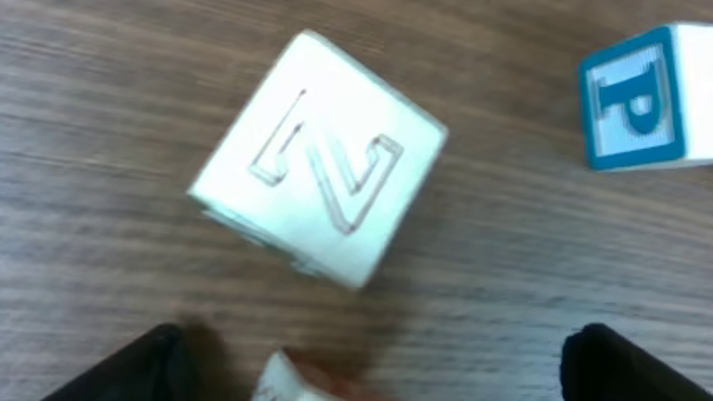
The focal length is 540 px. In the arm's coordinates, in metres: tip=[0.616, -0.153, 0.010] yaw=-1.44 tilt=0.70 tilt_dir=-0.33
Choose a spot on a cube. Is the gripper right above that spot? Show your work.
Cube: pixel (682, 99)
Spot straight below the gripper: (348, 336)
Offset right in the picture ≈ 0.063 m
Offset up in the picture ≈ 0.050 m
Picture right, in the arm's axes = (cos(yaw), sin(yaw)) = (cos(-1.44), sin(-1.44)) = (0.130, -0.991)
Picture up, in the arm's axes = (-sin(yaw), cos(yaw)) = (0.991, 0.130)
Move = offset right · picture right + offset up · picture up = 0.063 · (0.130, -0.991) + 0.050 · (0.991, 0.130) = (0.058, -0.056) m
New position = tip + move = (0.616, -0.153) + (0.058, -0.056) = (0.674, -0.209) m
Length of the move = √(0.058² + (-0.056)²) = 0.081 m
Lined up (within 0.02 m)? 0.081 ≥ 0.02, so no
